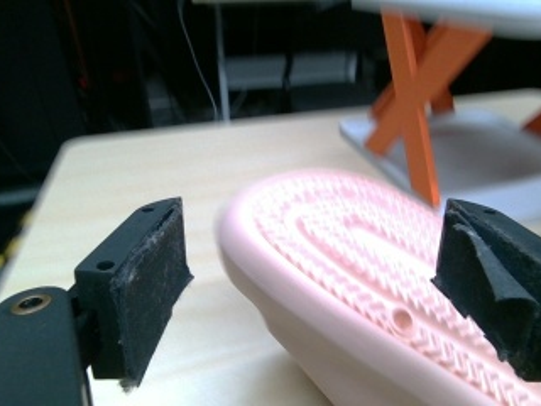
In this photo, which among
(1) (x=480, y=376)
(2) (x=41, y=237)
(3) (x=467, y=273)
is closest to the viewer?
(3) (x=467, y=273)

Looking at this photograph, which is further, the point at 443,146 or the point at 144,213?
the point at 443,146

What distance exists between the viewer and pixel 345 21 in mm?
1007

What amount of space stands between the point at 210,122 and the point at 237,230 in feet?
7.20

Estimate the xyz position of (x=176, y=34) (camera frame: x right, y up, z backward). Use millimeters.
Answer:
(-525, 945, -2073)

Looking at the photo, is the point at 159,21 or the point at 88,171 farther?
the point at 159,21

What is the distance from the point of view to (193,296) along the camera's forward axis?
0.856ft

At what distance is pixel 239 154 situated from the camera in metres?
0.45

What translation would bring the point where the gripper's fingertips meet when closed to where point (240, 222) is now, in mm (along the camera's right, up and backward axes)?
(-25, -1, -39)

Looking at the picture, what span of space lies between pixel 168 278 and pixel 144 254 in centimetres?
1.6

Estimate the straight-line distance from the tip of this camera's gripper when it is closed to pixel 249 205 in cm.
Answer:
5.5

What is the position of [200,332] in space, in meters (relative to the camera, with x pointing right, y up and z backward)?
(-0.044, -0.083, -0.235)

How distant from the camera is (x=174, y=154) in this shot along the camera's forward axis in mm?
456

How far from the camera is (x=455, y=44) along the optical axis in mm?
275

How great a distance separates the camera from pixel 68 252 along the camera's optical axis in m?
0.30

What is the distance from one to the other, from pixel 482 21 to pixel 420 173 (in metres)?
0.14

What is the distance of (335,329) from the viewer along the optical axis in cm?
12.3

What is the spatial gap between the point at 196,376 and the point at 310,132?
1.215 feet

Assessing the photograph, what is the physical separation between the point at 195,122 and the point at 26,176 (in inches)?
38.84

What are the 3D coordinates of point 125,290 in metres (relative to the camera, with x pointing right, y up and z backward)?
(-0.027, -0.017, -0.070)

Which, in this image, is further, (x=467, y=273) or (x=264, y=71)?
(x=264, y=71)

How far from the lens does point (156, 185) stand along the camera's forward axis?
0.40 metres

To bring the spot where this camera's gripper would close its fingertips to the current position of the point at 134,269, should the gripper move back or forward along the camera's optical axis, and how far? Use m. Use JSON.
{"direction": "back", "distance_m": 0.040}

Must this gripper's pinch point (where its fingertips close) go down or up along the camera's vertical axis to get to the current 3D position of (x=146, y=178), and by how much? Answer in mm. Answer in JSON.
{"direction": "up", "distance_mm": 34}

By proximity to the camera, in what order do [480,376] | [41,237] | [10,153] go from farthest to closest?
[10,153]
[41,237]
[480,376]

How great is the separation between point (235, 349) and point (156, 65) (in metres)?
2.24

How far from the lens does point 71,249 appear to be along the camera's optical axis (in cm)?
30.7
